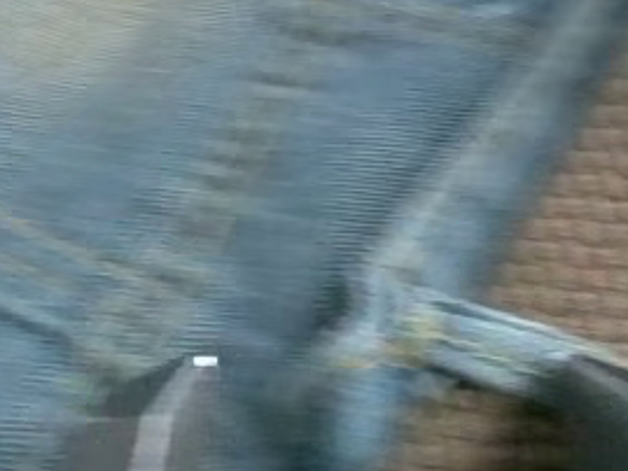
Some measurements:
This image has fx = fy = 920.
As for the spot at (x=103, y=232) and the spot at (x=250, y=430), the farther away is the spot at (x=103, y=232).
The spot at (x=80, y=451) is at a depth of 74 mm.
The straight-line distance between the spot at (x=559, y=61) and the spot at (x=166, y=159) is 61 mm.
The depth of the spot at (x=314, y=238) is 128 mm.
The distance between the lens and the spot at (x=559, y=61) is 143 mm.
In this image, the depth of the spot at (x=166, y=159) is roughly 140 mm.
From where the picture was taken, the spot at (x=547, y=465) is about 93 mm away.
